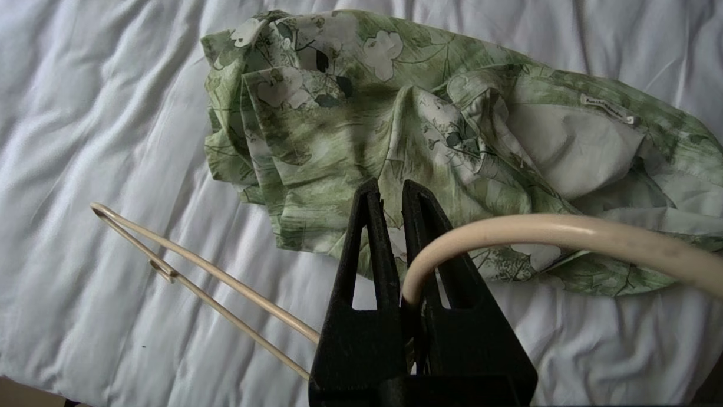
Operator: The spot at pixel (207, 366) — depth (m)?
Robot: ~0.400 metres
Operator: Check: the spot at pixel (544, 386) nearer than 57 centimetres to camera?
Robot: yes
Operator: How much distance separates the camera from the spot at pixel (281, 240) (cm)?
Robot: ~35.4 centimetres
